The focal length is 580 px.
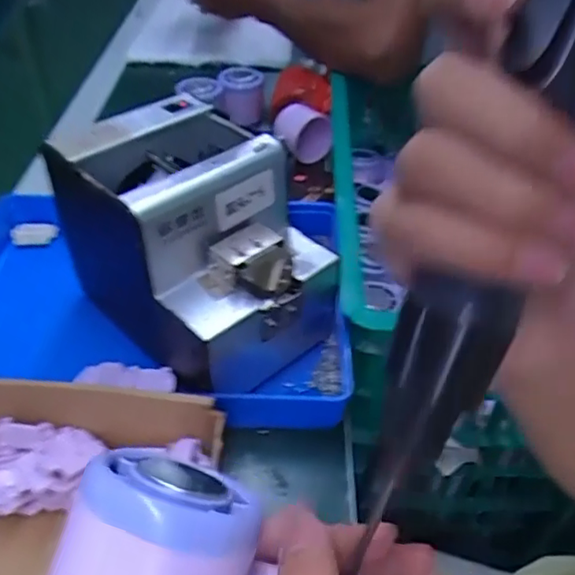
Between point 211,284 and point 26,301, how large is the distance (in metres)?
0.228

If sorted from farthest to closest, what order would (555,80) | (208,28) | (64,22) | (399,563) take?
(64,22)
(208,28)
(399,563)
(555,80)

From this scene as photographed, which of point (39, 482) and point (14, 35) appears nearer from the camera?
point (39, 482)

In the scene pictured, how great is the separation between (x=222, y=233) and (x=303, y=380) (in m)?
0.126

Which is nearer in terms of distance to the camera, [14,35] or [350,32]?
[350,32]

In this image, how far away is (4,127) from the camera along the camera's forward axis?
1.458 meters

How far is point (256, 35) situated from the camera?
0.802 meters

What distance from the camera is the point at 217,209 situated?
385mm

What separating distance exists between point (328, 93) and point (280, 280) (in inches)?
14.34

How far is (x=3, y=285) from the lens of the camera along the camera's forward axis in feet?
1.725

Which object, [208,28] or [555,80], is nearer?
[555,80]

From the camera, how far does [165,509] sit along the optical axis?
0.157m

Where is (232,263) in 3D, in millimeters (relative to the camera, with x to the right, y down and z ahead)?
(-36, -16, 387)

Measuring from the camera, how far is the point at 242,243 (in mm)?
396

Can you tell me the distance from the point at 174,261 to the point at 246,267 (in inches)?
1.91

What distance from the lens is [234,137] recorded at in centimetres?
44.0

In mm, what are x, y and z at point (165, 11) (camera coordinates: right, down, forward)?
(-214, -481, 1017)

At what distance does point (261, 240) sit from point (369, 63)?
37.7 cm

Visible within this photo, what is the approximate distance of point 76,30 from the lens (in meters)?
1.236

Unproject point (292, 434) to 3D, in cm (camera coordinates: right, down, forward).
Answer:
(0.4, 10.4, 41.4)

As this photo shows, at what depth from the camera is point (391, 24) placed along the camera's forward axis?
556 mm

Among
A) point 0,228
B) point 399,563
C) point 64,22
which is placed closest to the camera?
point 399,563

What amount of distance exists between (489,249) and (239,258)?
0.247 metres
